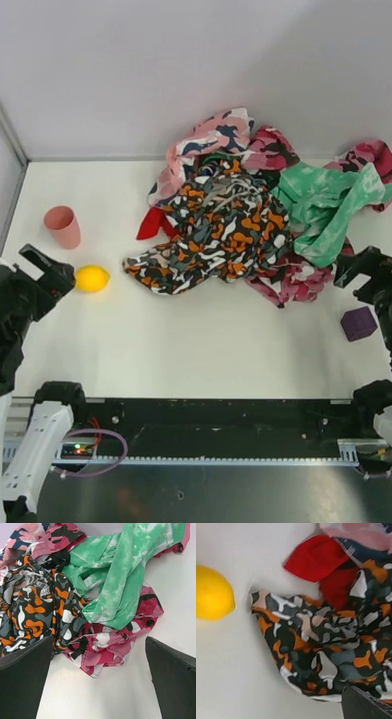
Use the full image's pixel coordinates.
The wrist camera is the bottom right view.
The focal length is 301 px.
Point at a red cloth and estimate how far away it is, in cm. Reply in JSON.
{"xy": [321, 563], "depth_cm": 48.5}
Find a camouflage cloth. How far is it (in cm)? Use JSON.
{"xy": [378, 639], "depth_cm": 42.9}
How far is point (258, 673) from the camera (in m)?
0.45
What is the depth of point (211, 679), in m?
0.41
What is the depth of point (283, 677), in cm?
44.3
